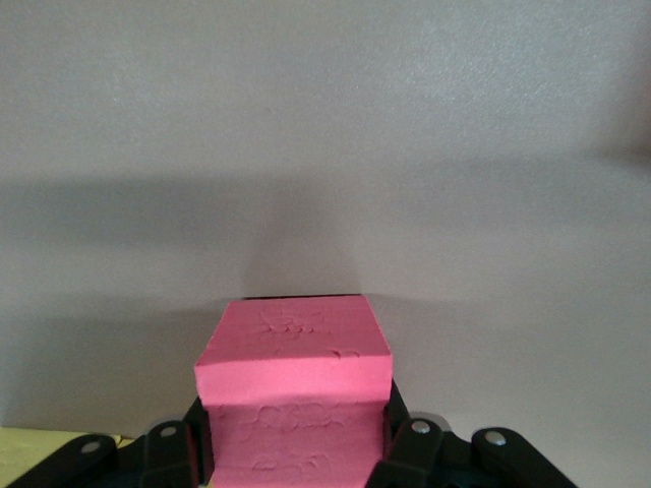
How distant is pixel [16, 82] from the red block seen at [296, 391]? I get 6.5 in.
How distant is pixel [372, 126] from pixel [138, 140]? I get 3.9 in.
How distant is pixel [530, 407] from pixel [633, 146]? I get 5.1 in.
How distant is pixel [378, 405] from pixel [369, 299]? I get 2.4 in.
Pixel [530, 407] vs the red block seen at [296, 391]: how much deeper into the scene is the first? Estimated 2.9 in.
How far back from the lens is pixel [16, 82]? I'd estimate 6.3 in.
